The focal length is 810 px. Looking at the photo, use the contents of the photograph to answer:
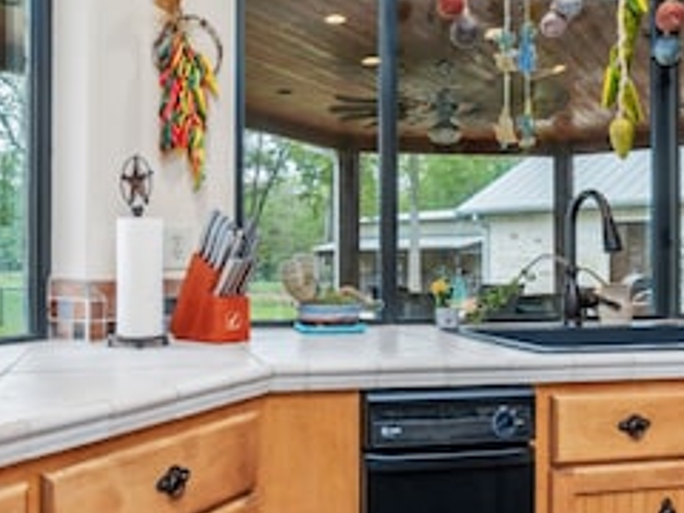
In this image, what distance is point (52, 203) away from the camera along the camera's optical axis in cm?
195

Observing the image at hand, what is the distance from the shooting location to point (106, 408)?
1.12 m

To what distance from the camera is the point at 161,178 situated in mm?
2044

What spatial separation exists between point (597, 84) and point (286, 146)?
1.06 meters

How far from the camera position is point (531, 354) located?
1.80m

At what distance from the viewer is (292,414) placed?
158cm

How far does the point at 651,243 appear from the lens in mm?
2764

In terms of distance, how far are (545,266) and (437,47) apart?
2.50ft

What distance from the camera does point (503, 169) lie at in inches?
103

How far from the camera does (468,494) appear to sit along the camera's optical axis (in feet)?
5.50

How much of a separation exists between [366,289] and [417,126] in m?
0.53

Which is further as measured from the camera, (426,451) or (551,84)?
(551,84)

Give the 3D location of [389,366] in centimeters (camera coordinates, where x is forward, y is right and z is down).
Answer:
(163, 8, 22)

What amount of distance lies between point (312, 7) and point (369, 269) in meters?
0.80

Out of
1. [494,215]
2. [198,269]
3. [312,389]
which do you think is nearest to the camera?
[312,389]

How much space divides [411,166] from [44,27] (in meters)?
1.15

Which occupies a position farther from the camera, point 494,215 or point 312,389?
point 494,215

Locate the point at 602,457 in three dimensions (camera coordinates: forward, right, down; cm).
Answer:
(179, 54, 43)

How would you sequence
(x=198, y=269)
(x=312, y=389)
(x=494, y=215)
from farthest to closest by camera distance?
(x=494, y=215)
(x=198, y=269)
(x=312, y=389)

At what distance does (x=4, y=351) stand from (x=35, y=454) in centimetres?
75

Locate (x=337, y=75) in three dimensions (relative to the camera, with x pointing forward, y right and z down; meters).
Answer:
(2.44, -0.03, -0.55)

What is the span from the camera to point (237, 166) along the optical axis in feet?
7.28
